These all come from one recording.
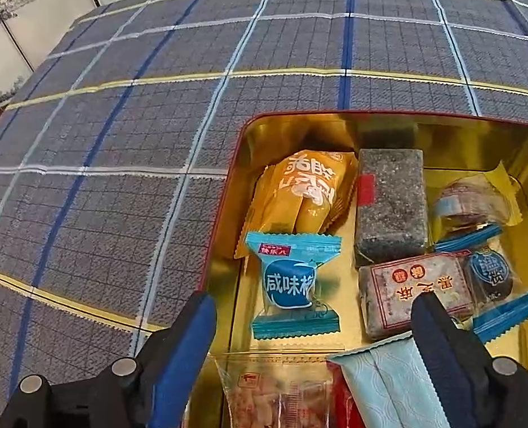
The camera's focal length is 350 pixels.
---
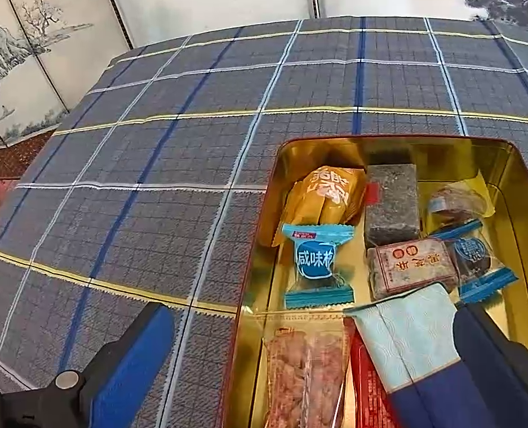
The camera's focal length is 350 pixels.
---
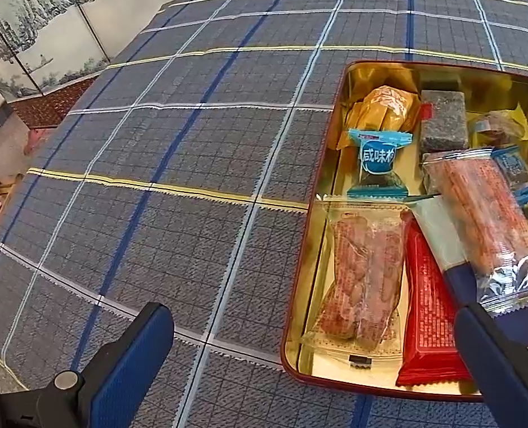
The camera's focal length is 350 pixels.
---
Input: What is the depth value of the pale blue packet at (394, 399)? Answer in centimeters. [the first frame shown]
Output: 11.5 cm
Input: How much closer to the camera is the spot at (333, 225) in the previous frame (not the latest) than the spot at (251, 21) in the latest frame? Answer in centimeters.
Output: 23.7 cm
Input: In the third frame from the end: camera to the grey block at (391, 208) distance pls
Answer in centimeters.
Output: 16.3 cm
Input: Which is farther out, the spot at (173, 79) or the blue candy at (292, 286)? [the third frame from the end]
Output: The spot at (173, 79)
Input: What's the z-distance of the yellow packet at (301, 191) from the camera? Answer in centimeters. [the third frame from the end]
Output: 16.2 cm
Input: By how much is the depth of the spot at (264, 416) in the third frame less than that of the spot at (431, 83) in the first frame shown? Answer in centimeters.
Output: 6.9 cm
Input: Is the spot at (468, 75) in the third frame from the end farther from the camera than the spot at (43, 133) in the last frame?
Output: No
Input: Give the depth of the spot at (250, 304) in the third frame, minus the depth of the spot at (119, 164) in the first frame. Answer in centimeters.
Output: -4.0 cm
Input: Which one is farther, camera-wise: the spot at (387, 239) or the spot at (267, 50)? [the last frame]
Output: The spot at (267, 50)
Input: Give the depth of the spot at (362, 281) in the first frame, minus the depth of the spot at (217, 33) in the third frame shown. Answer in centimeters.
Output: -30.0 cm
